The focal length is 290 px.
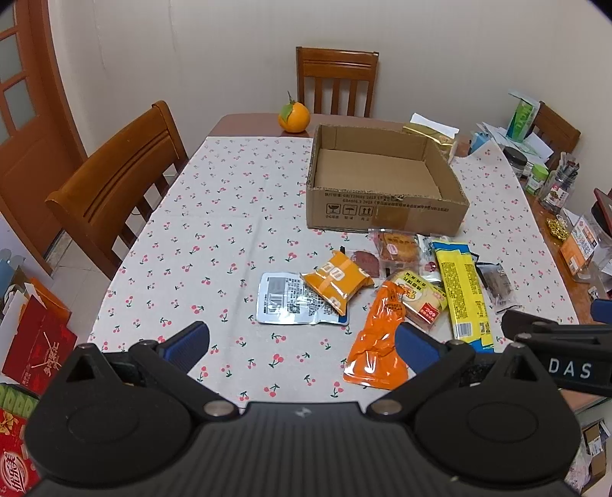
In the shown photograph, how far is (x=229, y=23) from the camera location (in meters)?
1.009

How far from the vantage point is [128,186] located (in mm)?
505

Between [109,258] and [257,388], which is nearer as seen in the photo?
[257,388]

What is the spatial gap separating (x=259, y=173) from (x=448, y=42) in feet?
4.179

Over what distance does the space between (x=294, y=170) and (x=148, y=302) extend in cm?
37.5

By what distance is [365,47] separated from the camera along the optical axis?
3.545 ft

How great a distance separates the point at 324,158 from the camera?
570 millimetres

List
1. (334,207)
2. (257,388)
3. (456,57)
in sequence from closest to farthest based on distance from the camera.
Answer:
1. (257,388)
2. (334,207)
3. (456,57)

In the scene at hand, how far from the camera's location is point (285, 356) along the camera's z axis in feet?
1.036

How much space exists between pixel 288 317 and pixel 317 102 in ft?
4.099

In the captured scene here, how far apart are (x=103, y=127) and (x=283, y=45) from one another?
4.327 ft

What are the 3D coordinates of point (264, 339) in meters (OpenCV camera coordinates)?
(-0.046, 0.099, 0.329)

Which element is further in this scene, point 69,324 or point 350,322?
point 69,324

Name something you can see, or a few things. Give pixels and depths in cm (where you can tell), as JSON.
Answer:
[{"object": "counter", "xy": [237, 214], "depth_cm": 47.3}, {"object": "door", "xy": [19, 115]}, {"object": "snacks", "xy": [387, 307], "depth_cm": 33.3}, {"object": "empty box", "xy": [386, 180], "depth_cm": 52.6}]

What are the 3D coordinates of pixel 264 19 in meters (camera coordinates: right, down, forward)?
(-0.184, -1.135, 1.000)

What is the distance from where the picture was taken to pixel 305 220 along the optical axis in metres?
0.466

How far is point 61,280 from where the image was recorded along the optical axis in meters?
1.289

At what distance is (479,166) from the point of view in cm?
61.1
